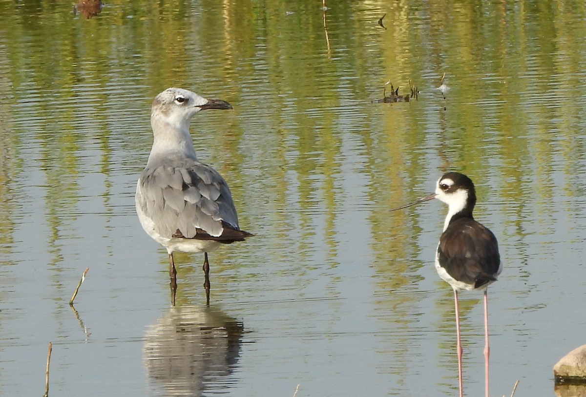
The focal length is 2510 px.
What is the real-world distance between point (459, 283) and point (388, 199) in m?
7.84

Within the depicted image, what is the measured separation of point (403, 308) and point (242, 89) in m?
18.3

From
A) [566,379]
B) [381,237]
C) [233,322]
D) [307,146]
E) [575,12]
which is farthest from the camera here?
[575,12]

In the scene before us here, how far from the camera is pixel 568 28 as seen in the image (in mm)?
43031

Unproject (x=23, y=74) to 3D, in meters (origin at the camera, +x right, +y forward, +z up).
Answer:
(-4.28, 39.84, 1.96)

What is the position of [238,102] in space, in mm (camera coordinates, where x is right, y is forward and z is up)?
(-718, 32844, 1258)

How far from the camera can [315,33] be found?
45.3m

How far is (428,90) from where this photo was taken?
109ft

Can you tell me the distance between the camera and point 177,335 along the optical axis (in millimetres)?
16422

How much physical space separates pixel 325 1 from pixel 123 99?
20.1 m

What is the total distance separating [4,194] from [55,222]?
2510 millimetres

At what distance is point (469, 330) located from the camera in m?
15.7

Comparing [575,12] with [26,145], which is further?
[575,12]

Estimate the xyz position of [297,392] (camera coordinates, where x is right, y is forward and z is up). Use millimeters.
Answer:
(23, 13750, -1064)

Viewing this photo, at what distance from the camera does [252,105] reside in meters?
32.2

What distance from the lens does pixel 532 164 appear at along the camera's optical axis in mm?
24359

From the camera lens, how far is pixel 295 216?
21594 millimetres

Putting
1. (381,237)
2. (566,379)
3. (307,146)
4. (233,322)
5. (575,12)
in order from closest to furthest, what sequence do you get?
(566,379)
(233,322)
(381,237)
(307,146)
(575,12)

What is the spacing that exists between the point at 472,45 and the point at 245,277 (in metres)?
22.4

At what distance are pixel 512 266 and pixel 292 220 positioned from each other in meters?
3.47

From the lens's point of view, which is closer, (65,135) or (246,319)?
(246,319)

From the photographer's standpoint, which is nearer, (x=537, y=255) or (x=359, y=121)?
(x=537, y=255)

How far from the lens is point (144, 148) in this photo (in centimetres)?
2805
